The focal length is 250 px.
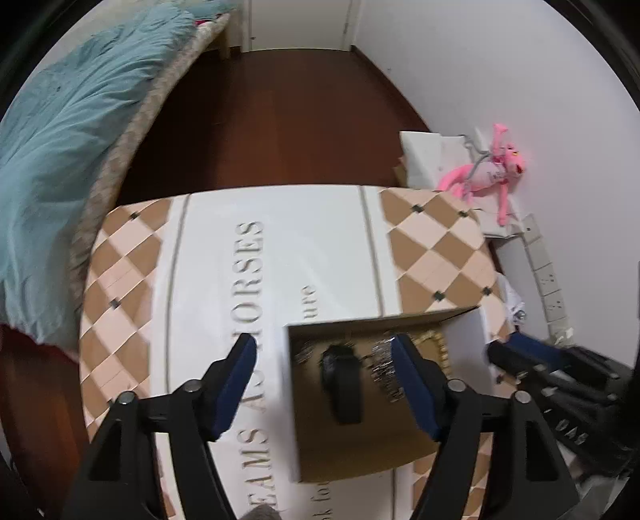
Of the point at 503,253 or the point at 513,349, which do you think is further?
the point at 503,253

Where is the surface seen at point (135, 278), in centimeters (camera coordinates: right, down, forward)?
(-21.7, 0.8, 22.6)

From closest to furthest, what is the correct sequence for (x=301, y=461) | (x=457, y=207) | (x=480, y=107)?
1. (x=301, y=461)
2. (x=457, y=207)
3. (x=480, y=107)

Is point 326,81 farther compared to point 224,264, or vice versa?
point 326,81

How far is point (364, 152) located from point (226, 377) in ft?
3.48

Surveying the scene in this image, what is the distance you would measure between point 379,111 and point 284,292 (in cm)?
129.9

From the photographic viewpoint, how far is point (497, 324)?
0.26 m

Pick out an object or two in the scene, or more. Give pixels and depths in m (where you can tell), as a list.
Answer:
- black band [344, 384]
- chain [384, 368]
- beads [441, 348]: 0.234 m
- table [132, 248]: 0.238 m
- box [294, 400]

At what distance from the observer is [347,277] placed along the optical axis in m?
0.26

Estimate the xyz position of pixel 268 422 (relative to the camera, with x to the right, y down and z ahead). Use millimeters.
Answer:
(-49, 141, 196)

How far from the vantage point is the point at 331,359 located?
0.631ft

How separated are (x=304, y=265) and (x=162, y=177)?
918 millimetres

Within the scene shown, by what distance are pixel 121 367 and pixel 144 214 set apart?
19.5 cm

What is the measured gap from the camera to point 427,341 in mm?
240

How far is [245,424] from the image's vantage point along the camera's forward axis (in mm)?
192

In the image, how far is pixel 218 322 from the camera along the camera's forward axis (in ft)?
0.74

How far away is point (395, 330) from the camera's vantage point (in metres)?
0.24

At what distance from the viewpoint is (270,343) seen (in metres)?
0.23
